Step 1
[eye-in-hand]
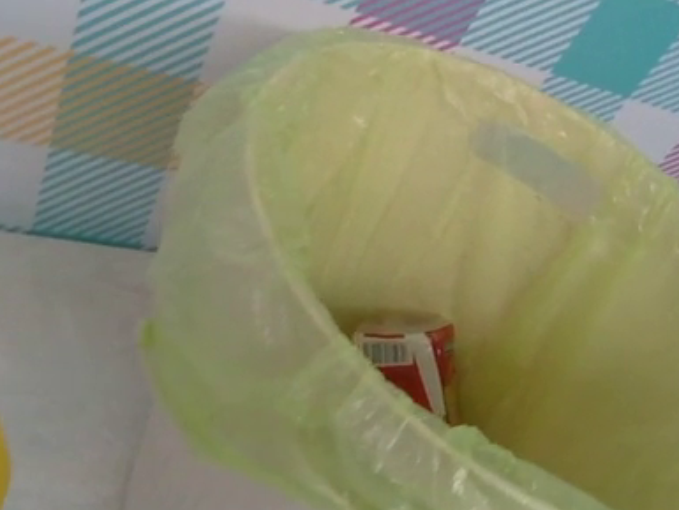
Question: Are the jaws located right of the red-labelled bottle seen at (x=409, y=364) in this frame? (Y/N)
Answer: N.

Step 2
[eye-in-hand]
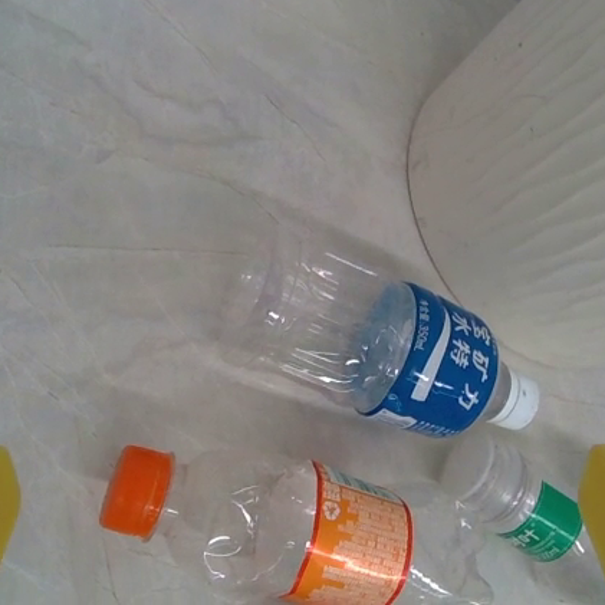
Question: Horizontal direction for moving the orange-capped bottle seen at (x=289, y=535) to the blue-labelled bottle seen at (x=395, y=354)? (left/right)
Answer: Right.

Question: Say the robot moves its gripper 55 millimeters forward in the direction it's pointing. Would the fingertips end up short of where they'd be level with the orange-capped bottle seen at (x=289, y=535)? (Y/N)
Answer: Y.

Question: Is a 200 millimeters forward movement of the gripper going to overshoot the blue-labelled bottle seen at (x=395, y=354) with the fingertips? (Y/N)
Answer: Y.

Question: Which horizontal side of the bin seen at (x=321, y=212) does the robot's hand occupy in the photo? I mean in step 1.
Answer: Right.

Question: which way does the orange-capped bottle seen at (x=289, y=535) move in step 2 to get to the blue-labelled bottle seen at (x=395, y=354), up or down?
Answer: Up.

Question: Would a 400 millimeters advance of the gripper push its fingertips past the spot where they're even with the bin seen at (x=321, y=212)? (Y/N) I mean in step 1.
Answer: Y.

